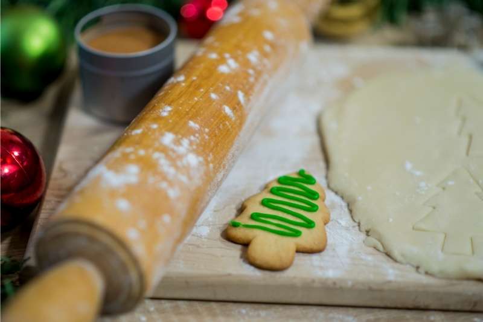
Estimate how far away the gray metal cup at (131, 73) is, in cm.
61.8
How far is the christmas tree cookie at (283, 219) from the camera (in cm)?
52.8
